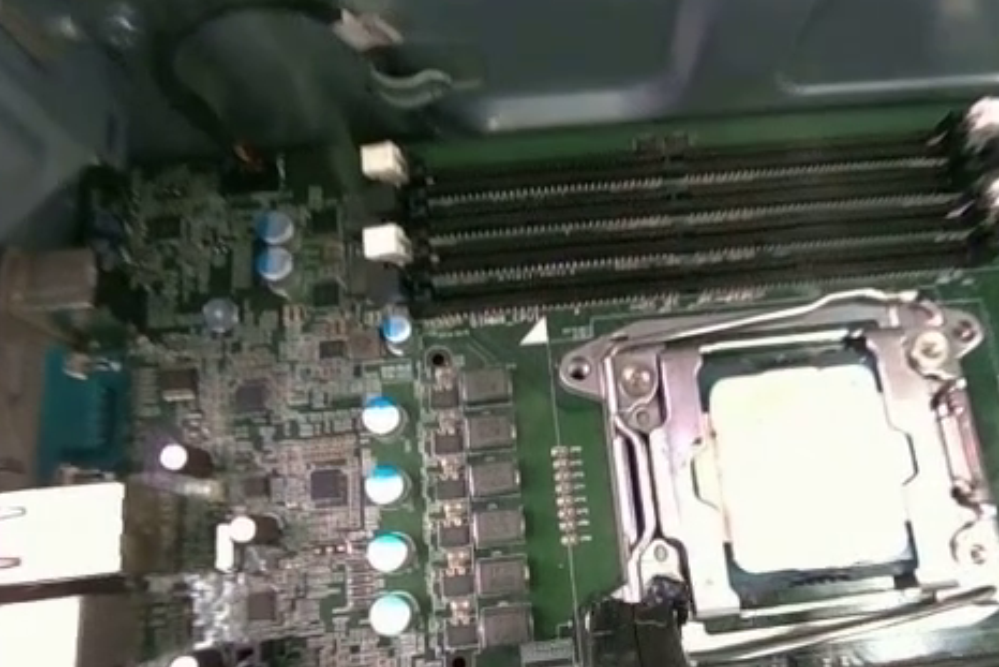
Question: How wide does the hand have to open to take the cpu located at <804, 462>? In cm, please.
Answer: 5.0 centimetres.

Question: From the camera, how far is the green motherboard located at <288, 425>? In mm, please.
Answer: 193 millimetres.

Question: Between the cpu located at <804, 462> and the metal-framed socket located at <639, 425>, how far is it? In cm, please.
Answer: 3.7 centimetres.

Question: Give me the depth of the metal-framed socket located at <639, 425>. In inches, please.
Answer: 7.6 inches.

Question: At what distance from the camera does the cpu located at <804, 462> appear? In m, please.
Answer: 0.189 metres.

